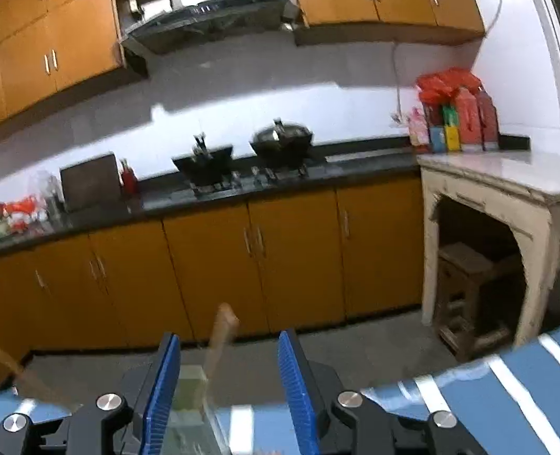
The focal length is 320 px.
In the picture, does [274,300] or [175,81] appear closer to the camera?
[274,300]

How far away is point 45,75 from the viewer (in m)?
1.30

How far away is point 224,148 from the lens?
1.53 metres

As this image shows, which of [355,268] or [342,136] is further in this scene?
[342,136]

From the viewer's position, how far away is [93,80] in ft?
4.63

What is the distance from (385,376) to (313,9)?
1713mm

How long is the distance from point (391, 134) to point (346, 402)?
205.5 centimetres

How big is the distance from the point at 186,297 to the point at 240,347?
0.38 meters

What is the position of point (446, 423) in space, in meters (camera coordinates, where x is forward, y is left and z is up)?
(0.064, -0.045, -0.048)

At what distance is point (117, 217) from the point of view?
1.36m

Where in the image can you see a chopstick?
[220,342]

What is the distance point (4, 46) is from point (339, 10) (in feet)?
6.33

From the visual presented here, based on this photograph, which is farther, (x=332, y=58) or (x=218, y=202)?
(x=332, y=58)

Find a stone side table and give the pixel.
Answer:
(536,211)

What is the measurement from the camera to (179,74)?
173.4cm

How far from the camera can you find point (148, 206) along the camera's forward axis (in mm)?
1414

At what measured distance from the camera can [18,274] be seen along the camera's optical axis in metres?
1.38

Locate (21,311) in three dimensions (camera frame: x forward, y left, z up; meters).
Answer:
(1.441, 1.539, -0.479)

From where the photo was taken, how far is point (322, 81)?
5.915 ft
